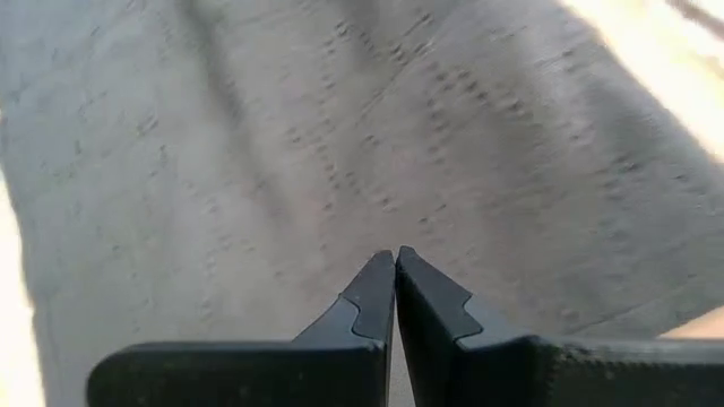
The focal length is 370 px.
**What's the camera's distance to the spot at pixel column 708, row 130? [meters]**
0.150 m

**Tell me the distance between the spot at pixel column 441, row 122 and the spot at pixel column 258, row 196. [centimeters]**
10.7 cm

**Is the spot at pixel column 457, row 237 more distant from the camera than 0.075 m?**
Yes

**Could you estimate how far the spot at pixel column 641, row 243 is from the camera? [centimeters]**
14.9 cm

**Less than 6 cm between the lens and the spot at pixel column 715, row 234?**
No

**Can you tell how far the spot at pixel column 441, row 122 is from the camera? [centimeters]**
18.4 cm

